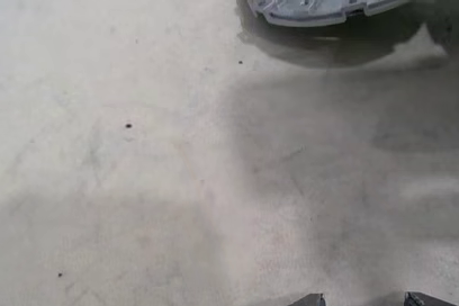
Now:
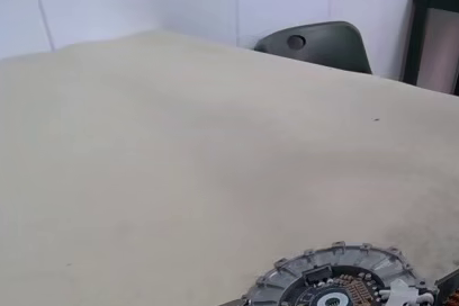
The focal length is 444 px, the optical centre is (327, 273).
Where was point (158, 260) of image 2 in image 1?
out of view
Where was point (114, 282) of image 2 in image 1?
out of view
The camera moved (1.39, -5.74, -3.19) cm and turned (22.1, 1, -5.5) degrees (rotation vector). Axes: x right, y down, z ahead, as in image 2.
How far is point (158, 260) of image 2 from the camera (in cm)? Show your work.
Same point in image 1: out of view, so can't triangulate
Estimated depth: about 24.2 cm
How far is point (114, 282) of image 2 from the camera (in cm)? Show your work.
Same point in image 1: out of view, so can't triangulate
Estimated depth: about 22.3 cm
